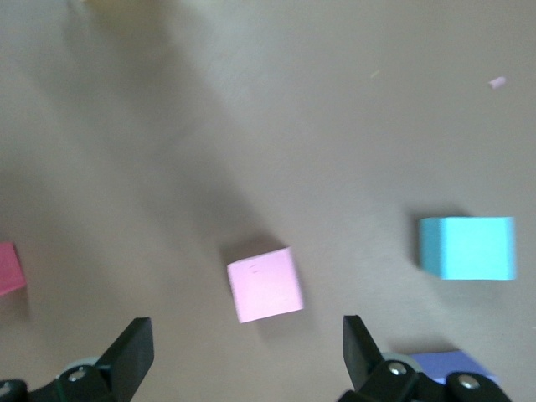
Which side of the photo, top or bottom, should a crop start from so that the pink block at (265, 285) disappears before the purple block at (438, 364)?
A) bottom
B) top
B) top

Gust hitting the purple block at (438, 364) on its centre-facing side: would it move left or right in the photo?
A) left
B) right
B) right

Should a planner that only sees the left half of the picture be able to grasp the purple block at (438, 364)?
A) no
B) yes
A) no

